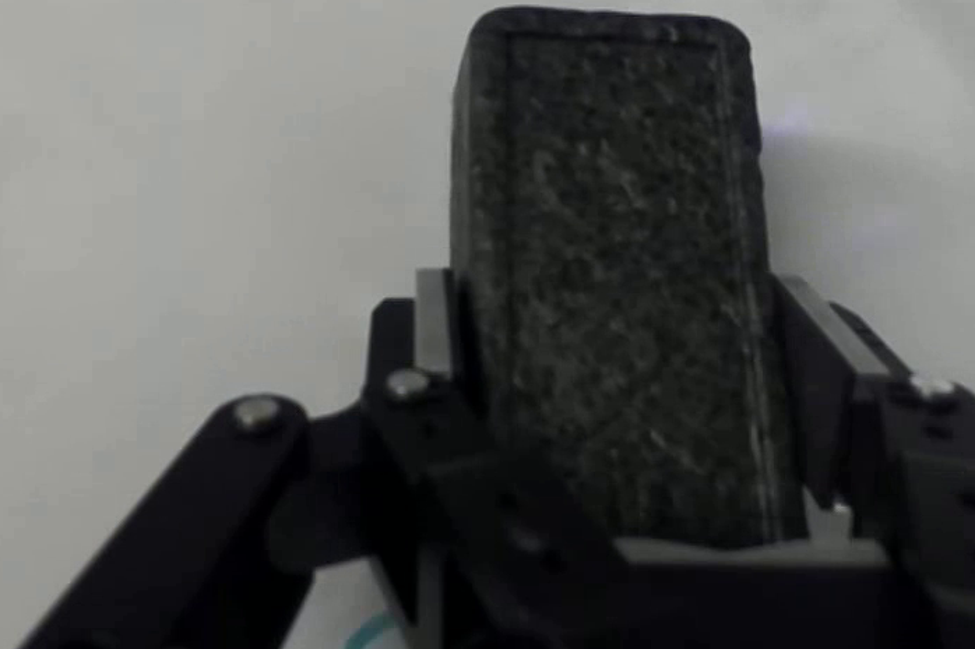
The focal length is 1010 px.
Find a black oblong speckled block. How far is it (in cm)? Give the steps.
Position in the image: (611, 237)
Opposite edges: (462, 296), (767, 261)
Apparent span = √((767 - 462)² + (296 - 261)²) = 307 px
Real span ≈ 4.7 cm
Distance from the camera = focal length · real span / apparent span = 1010 · 4.7 / 307 = 15.5 cm
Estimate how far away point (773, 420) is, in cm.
14.5
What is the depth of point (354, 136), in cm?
19.3
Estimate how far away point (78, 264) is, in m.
0.17
